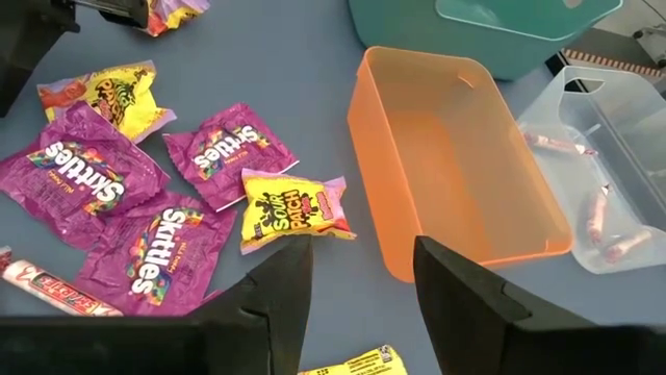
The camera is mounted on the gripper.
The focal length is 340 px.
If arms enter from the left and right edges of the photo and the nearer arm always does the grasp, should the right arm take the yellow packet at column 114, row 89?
no
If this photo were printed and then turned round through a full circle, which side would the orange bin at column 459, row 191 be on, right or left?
right
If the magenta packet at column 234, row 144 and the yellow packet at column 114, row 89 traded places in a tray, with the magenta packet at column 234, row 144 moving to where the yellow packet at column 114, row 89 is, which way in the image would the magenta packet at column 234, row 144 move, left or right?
left
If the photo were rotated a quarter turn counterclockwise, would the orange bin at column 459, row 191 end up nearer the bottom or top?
top
